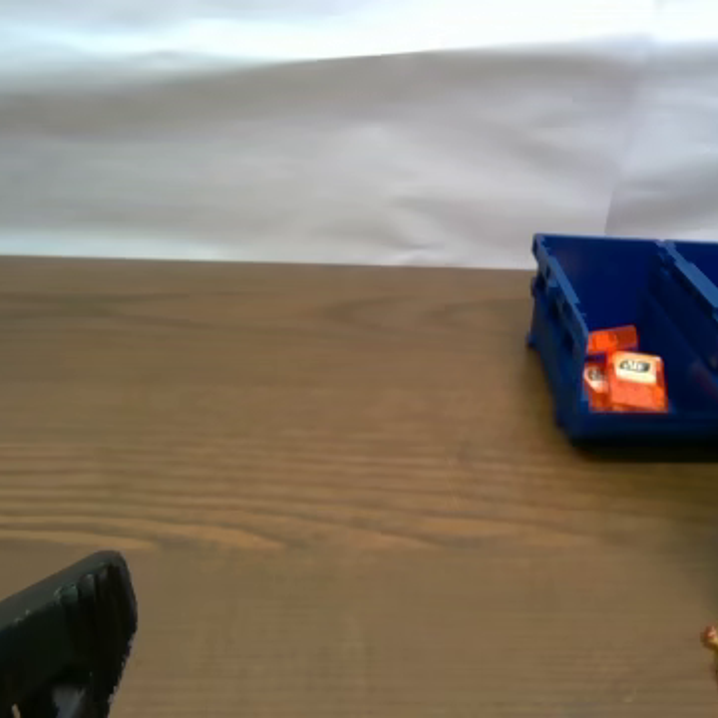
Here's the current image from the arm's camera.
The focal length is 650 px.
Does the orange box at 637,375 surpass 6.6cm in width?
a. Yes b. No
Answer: b
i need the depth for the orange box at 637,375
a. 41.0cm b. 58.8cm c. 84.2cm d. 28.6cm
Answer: a
